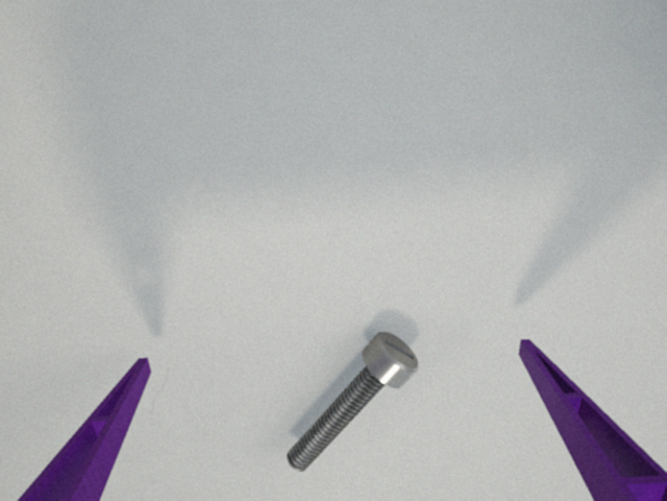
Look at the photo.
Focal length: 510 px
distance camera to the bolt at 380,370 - 13.9 cm
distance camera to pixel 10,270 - 13.4 cm
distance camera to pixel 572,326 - 15.5 cm
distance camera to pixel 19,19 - 10.8 cm
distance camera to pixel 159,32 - 11.1 cm
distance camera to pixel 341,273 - 14.1 cm
